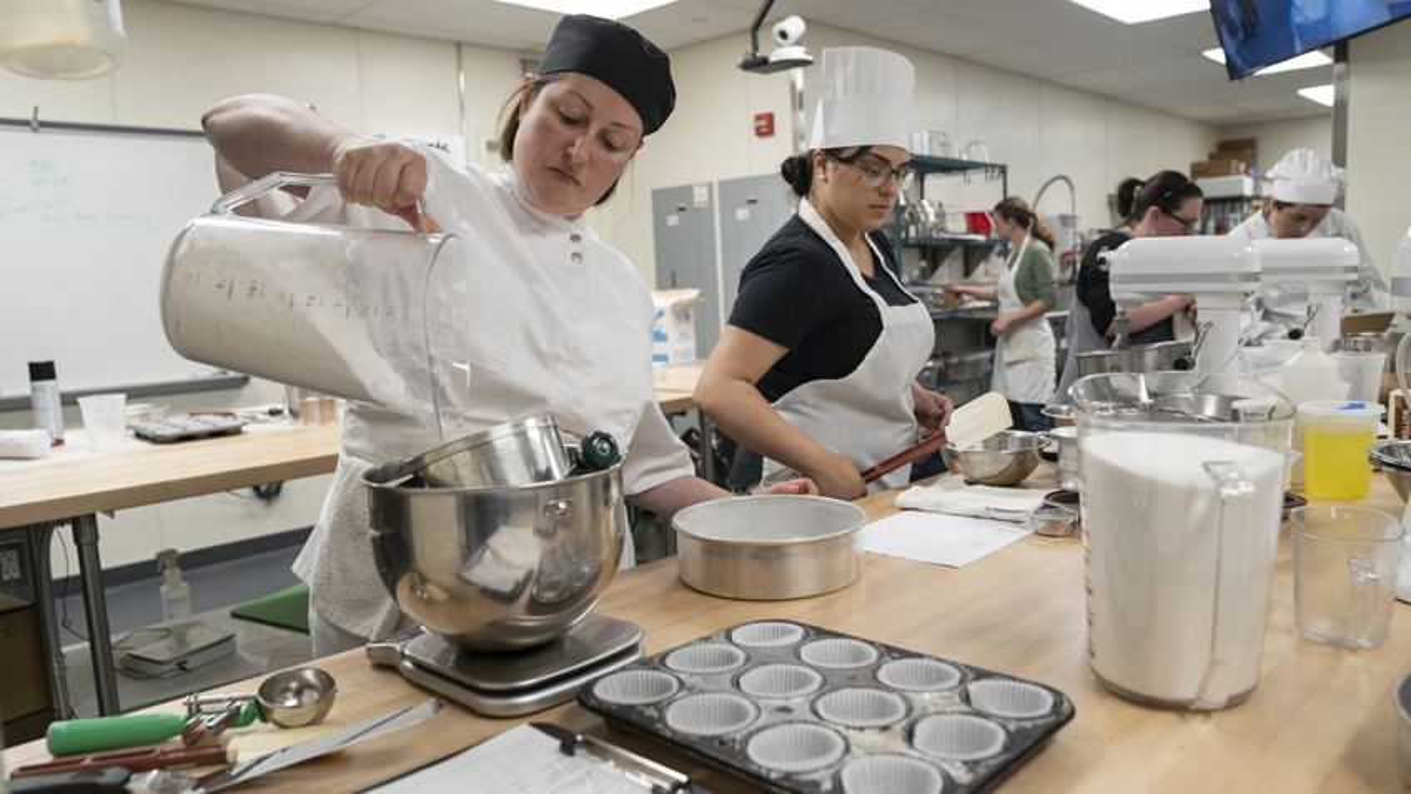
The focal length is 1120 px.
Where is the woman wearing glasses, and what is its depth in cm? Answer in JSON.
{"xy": [832, 303], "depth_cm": 193.1}
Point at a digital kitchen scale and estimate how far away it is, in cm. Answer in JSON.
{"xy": [513, 668], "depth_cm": 91.9}
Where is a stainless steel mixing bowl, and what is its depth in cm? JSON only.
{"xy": [496, 555], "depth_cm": 85.4}
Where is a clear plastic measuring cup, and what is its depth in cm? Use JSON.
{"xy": [321, 303], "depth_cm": 91.5}
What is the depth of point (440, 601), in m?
0.872
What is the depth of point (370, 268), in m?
0.936
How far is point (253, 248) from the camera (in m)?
0.927
